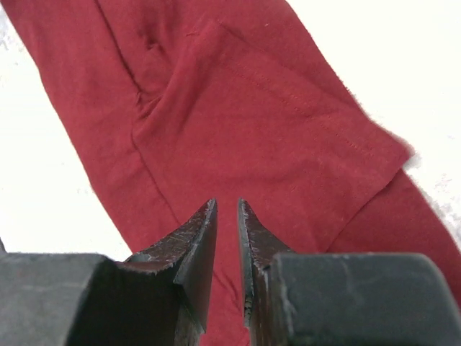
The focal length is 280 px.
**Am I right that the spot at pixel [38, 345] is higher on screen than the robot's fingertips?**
No.

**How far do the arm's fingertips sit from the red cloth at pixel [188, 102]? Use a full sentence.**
Measured from the fingertips, the red cloth at pixel [188, 102] is 107 millimetres away.

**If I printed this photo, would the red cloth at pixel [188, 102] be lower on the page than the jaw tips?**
No.

